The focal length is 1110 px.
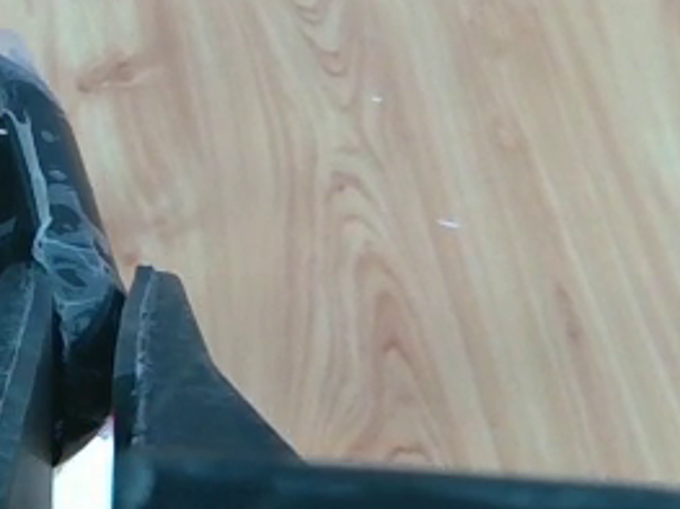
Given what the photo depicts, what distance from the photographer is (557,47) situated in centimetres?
50.2

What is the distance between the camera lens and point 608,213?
0.471 meters

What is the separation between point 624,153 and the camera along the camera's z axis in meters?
0.482

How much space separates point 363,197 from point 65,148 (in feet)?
1.063

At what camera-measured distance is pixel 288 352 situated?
440 mm

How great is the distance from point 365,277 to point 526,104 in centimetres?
10.6

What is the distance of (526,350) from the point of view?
44.5 cm

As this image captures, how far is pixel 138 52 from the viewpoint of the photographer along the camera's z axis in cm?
49.4

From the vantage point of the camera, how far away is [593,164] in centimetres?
47.9

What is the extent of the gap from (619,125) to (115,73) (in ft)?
0.708

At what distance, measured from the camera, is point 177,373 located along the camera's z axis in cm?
10.4

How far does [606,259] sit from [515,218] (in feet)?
0.122

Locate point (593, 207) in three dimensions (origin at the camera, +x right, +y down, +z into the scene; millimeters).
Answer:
(98, -20, 471)

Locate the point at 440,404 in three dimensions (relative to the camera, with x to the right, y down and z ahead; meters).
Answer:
(0.035, 0.055, 0.434)

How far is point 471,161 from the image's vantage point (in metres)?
0.478

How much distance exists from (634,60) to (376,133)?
0.378 feet

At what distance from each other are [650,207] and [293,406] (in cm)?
16.4

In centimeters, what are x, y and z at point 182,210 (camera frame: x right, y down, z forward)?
(-6.7, -1.8, 46.3)
